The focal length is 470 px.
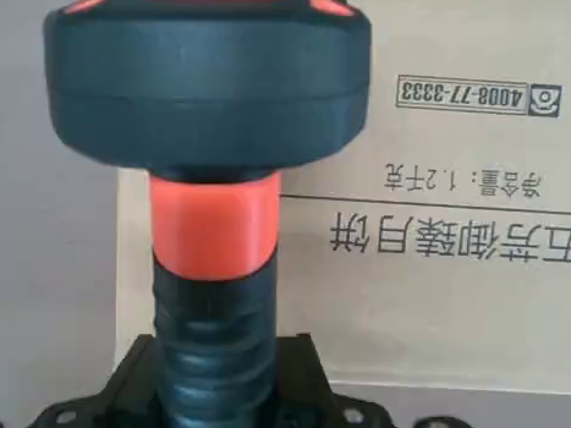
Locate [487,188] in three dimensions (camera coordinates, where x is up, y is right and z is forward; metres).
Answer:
(0.012, 0.093, 0.223)

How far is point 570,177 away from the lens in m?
0.225

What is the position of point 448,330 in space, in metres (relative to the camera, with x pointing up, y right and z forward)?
(-0.056, 0.077, 0.232)

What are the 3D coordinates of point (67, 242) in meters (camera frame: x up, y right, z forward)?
(-0.028, -0.215, 0.454)

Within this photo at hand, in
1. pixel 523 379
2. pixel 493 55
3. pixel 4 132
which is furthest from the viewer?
pixel 4 132

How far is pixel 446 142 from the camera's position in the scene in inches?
8.65

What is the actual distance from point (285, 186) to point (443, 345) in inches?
4.25

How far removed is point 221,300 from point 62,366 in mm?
455

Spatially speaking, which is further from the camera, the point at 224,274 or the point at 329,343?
the point at 329,343

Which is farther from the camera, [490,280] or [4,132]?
[4,132]

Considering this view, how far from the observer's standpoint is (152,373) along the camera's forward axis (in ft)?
0.385

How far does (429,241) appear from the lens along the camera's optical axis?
225 mm

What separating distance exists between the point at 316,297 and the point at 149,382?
123 mm

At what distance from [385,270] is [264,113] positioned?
0.168 metres

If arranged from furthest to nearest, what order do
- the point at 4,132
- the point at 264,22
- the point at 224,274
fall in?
the point at 4,132 → the point at 224,274 → the point at 264,22

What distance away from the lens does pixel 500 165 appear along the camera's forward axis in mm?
222

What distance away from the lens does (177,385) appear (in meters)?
0.102

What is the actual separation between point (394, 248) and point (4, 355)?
43.4 cm

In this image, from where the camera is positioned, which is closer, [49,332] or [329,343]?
[329,343]

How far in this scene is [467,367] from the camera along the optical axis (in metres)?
0.235

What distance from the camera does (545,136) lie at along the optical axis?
0.222m

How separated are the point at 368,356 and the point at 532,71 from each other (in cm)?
15.2

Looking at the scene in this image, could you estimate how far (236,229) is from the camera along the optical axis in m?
0.089
